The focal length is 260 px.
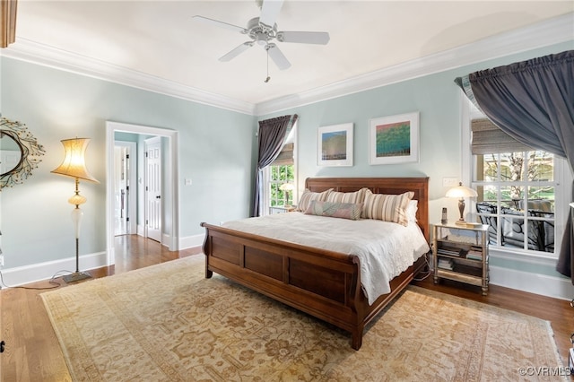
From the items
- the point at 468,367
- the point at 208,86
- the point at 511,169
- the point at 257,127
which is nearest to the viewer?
the point at 468,367

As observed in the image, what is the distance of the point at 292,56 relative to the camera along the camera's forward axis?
3.56 metres

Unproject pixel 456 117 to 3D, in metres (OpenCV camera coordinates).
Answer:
(2.21, -0.95, 3.40)

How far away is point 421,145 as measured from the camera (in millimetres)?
3705

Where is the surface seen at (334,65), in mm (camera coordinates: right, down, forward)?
(687, -1837, 3795)

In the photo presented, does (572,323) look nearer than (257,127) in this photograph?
Yes

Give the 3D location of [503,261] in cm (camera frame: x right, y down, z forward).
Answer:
(261, 85, 314)

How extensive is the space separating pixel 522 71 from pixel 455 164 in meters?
1.18

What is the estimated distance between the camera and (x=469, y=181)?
10.9 ft

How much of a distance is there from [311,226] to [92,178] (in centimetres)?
293

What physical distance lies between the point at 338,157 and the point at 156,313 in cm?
348

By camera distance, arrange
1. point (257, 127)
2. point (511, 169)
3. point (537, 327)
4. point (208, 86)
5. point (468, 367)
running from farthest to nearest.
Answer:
1. point (257, 127)
2. point (208, 86)
3. point (511, 169)
4. point (537, 327)
5. point (468, 367)

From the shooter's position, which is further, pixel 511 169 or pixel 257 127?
pixel 257 127

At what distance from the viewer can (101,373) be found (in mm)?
1717

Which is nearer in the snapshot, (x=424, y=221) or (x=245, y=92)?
(x=424, y=221)

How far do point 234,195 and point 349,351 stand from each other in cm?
419

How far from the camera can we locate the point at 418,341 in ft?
6.73

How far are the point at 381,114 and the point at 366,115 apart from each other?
0.82ft

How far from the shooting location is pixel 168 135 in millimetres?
4590

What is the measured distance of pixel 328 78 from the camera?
432cm

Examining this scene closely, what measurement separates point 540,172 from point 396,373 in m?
2.90

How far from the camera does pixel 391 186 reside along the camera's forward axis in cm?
388

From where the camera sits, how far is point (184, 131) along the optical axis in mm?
4773
